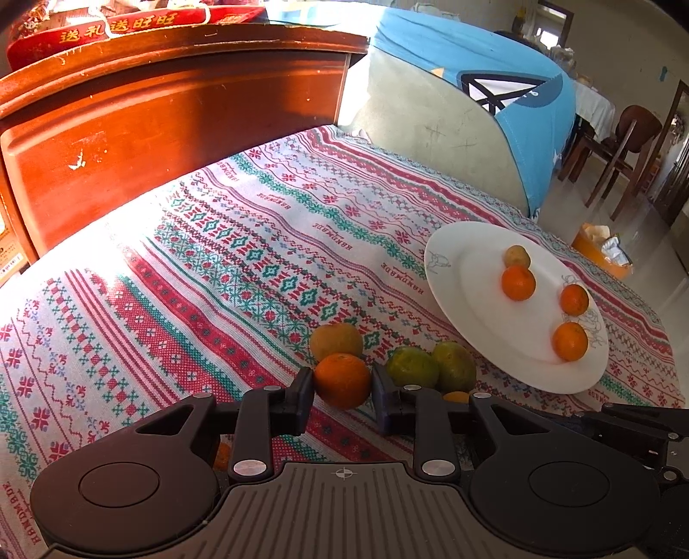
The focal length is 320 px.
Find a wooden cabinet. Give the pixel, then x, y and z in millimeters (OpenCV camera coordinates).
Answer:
(151, 129), at (-170, -147, 215)

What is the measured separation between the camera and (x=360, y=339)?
18.2 centimetres

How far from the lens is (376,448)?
0.16 m

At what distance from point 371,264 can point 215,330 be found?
127mm

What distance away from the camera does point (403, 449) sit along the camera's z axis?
15.8cm

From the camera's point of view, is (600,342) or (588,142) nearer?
(600,342)

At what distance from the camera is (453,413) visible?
0.09 metres

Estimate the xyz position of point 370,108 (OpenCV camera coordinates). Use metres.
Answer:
(0.036, -0.281, 0.417)

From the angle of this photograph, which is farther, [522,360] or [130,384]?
[522,360]

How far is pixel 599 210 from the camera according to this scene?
1625mm

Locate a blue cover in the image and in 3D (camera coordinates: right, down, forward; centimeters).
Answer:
[529,133], at (22.6, -20.3, 31.1)

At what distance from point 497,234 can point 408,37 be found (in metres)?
0.29

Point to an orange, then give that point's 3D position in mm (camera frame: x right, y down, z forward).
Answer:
(342, 379), at (-1, 35, 136)

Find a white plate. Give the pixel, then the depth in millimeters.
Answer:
(482, 310), 238 millimeters

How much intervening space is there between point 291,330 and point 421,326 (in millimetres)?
89

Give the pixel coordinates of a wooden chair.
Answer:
(620, 151)

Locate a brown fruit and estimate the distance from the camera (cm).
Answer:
[336,340], 17.6 cm

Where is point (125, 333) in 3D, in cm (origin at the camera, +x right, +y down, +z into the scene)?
(-13.9, 2.2, 16.8)

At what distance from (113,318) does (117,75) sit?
7.29 inches

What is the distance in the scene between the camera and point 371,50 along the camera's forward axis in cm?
35.9

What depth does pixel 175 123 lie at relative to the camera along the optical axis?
9.14 inches

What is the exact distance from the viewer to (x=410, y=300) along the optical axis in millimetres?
234
